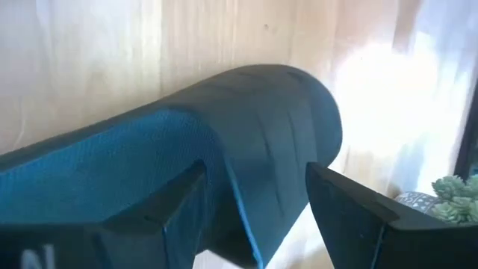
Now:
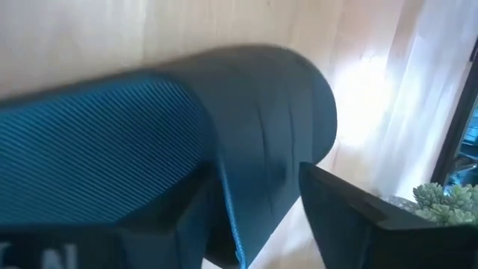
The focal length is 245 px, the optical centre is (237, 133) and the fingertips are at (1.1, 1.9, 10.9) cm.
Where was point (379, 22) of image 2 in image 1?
[376, 24]
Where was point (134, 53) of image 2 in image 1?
[152, 86]
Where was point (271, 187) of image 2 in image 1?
[281, 189]
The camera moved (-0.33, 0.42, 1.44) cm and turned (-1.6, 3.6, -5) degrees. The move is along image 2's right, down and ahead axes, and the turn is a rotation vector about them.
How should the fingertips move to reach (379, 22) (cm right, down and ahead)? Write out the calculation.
In image 1: (376, 24)
Lens distortion: small
Without the rotation = (376, 24) rotated by (1.6, -3.6, 5) degrees = (367, 31)
Disparity in x = 367 - 379 = -12 px
Pixels from centre = 367 - 237 = 130 px
Depth = (focal length * move right - pixels from centre * move ahead) / disparity = (245 * (-0.33) - 130 * 1.44) / (-12) = (-80.85 - 187.2) / (-12) = -268.05 / (-12) = 22.3 cm
Right of the camera = (x - centre x) * depth / focal length = (379 - 237) * 22.3 / 245 = 12.9 cm
Down from the camera = (y - centre y) * depth / focal length = (22 - 133) * 22.3 / 245 = -10.1 cm
From the fingertips = (right, down, depth) - fingertips = (12.9, -10.1, 22.3) - (1.1, 1.9, 10.9) = (11.8, -12.0, 11.4) cm
Would closing now pinch that exact spot? no
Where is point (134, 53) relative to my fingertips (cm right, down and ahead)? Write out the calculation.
In image 1: (152, 86)
Lens distortion: small
Without the rotation = (152, 86) rotated by (1.6, -3.6, 5) degrees = (139, 70)
Disparity in y = 70 - 53 = 17 px
Pixels from centre = 70 - 133 = -63 px
Depth = (focal length * move down - pixels from centre * move ahead) / disparity = (245 * 0.42 - (-63) * 1.44) / 17 = (102.9 - (-90.72)) / 17 = 193.62 / 17 = 11.4 cm
Right of the camera = (x - centre x) * depth / focal length = (134 - 237) * 11.4 / 245 = -4.8 cm
Down from the camera = (y - centre y) * depth / focal length = (53 - 133) * 11.4 / 245 = -3.7 cm
From the fingertips = (right, down, depth) - fingertips = (-4.8, -3.7, 11.4) - (1.1, 1.9, 10.9) = (-5.9, -5.6, 0.5) cm
Would closing now pinch that exact spot? no
